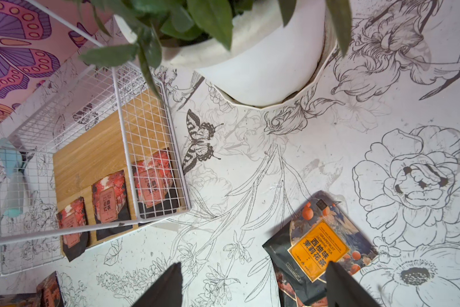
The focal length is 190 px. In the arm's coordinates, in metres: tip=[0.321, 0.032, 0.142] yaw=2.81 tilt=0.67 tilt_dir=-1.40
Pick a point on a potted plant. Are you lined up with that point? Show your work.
Potted plant: pixel (251, 44)
Spot straight below the gripper: (294, 229)
Error right in the image ≈ 0.000 m
Error up in the image ≈ 0.112 m
Image right, in the arm's axes = (cos(yaw), sin(yaw)) = (cos(2.81), sin(2.81)) = (-0.946, 0.326)
Image up, in the arm's axes = (-sin(yaw), cos(yaw)) = (-0.326, -0.946)
Move = error right * image right + error up * image up = 0.000 * (-0.946, 0.326) + 0.112 * (-0.326, -0.946) = (-0.037, -0.106) m
Target = tip + move = (0.321, 0.032) + (-0.037, -0.106) = (0.284, -0.074) m
Length of the move = sqrt((-0.037)^2 + (-0.106)^2) = 0.112 m
Lined up (within 0.02 m)? 0.112 >= 0.02, so no
